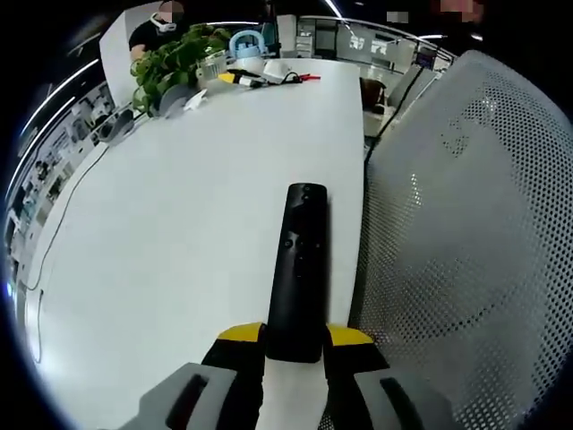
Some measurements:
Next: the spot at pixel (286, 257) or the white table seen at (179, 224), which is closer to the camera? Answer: The spot at pixel (286, 257).
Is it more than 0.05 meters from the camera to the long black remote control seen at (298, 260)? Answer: Yes.
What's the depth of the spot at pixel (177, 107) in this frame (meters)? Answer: Approx. 0.364 meters.
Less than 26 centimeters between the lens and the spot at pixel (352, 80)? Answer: No.
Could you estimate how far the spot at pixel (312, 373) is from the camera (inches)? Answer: Approx. 4.1 inches.
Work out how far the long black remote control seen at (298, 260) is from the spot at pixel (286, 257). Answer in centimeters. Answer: Approx. 0.8 centimeters.
